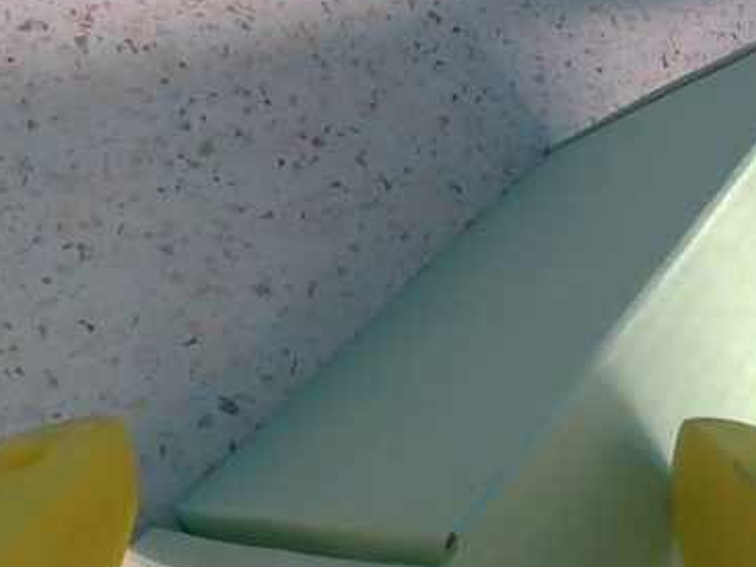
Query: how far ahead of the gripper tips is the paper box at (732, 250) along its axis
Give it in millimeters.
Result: Approximately 34 millimeters.
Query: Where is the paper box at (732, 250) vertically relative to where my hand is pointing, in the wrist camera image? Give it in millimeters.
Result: 8 millimeters up.
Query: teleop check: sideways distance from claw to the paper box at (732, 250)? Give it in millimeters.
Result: 49 millimeters right.
